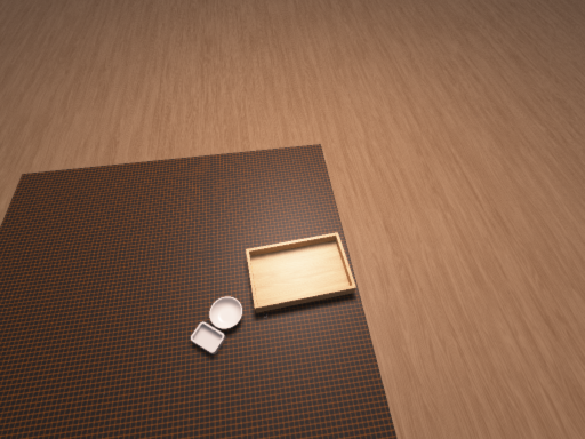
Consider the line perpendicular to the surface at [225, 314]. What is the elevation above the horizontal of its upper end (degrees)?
89
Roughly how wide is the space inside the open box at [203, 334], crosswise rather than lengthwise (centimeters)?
4.9
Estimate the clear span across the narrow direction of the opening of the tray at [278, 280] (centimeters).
17.9
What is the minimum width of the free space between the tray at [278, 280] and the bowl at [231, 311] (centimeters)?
3.6
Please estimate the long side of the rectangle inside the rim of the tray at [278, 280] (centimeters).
28.7
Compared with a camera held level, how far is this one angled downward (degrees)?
56
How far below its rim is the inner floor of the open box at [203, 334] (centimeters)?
1.6
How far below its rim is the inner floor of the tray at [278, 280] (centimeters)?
3.3
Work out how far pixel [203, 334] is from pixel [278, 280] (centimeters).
26.4
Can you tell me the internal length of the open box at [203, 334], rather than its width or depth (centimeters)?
7.4
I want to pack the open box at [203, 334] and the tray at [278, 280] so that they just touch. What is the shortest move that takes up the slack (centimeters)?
10.8
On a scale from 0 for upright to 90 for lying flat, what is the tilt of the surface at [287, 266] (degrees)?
90
